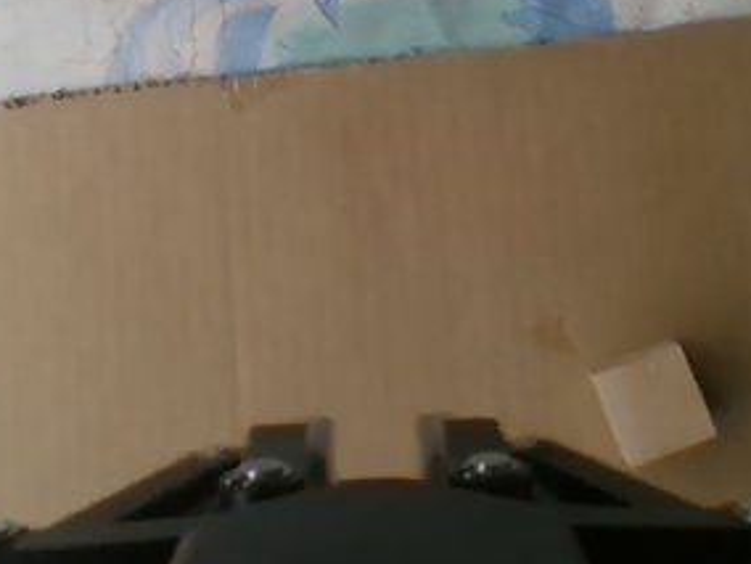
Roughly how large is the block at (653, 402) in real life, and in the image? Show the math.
Real size ≈ 3.2 cm
Endpoints: (634, 356), (673, 452)
Apparent size = √((673 − 634)² + (452 − 356)²) = 104 px
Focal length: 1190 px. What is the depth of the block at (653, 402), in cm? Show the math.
Depth = focal length × real size ÷ apparent size = 1190 × 3.2 ÷ 104 = 36.6 cm
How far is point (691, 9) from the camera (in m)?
0.433
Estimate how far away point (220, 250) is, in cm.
43.2
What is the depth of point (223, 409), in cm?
42.3
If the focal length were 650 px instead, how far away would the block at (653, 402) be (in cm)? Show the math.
Depth = focal length × real size ÷ apparent size = 650 × 3.2 ÷ 104 = 20.0 cm
